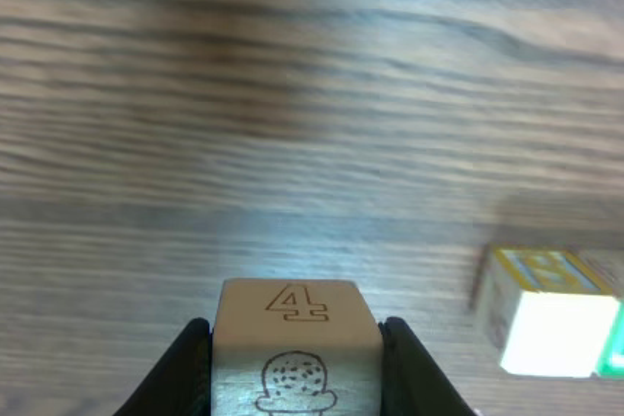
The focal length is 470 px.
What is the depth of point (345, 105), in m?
0.151
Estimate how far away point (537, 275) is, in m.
0.153
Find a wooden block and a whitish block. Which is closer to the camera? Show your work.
Wooden block: pixel (297, 342), depth ≈ 8.3 cm
Whitish block: pixel (546, 301), depth ≈ 14.3 cm
Comparison: 8.3 < 14.3
Answer: wooden block
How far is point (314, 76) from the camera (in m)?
0.147
